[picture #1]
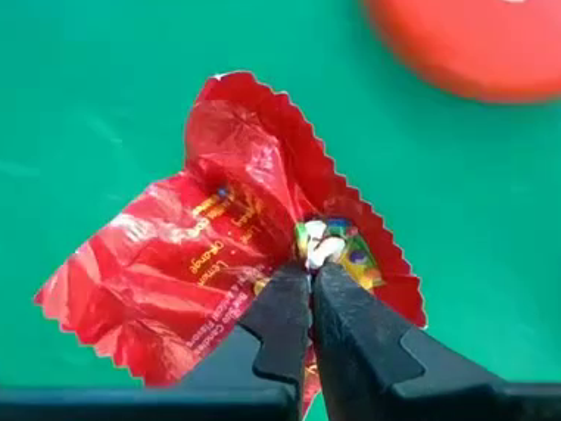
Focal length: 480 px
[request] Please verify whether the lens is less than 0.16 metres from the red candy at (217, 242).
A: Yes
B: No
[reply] A
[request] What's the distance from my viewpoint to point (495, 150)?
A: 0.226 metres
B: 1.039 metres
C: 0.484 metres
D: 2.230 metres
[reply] A
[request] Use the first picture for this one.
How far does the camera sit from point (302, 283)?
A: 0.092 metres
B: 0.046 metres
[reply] A
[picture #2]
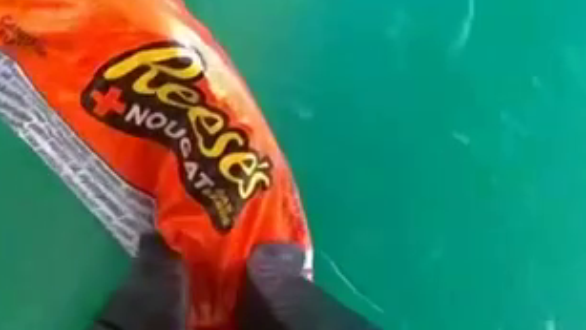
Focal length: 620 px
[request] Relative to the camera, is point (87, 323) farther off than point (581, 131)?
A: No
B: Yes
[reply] A
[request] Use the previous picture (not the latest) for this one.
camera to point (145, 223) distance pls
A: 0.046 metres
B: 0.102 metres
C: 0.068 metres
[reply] B
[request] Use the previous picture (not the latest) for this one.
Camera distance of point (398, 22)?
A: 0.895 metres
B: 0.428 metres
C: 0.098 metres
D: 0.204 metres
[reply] D
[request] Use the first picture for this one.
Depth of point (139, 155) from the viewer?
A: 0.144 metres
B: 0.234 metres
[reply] B
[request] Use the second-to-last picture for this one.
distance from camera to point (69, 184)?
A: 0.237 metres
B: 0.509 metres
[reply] A
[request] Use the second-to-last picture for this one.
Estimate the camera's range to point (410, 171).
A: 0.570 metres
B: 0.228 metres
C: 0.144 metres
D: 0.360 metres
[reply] B
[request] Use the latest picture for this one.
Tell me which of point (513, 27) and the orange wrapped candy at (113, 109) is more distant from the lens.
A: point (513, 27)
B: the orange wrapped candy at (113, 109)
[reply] A
